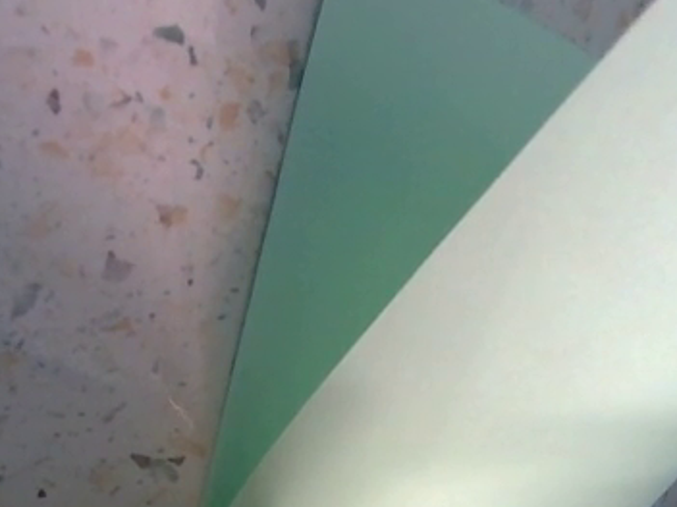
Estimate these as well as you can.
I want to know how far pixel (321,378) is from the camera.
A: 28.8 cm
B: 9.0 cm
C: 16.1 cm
B
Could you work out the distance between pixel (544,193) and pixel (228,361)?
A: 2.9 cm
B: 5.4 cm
B
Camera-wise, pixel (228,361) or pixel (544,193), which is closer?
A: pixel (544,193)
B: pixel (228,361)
B
